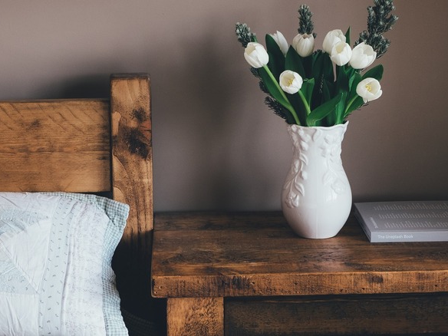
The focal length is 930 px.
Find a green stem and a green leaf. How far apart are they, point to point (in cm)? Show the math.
Green stem: at (283, 96), depth ~ 163.5 cm
Green leaf: at (275, 56), depth ~ 167.2 cm
Offset across the image ~ 7.6 cm
Depth offset = 167.2 - 163.5 = 3.7 cm
Total distance = sqrt(offset across the image**2 + depth offset**2) = sqrt(7.6**2 + 3.7**2) = 8.5 cm
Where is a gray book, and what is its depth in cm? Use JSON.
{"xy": [429, 221], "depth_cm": 173.9}
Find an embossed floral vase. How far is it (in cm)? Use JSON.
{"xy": [317, 182], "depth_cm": 167.3}
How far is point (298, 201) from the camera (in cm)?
168.2
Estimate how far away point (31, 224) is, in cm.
160.8
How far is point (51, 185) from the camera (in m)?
1.781
